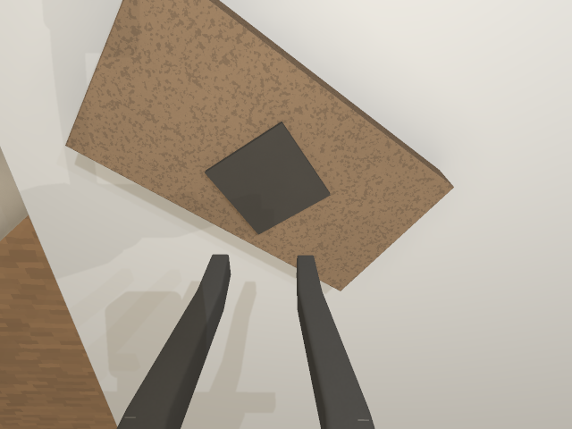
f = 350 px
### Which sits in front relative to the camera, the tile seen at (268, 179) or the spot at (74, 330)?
The tile seen at (268, 179).

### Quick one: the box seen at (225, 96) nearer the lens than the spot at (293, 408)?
Yes.

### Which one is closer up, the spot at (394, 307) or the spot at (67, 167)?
The spot at (67, 167).

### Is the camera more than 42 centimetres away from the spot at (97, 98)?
No.

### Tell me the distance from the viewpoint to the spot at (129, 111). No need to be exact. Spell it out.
Eighteen centimetres.

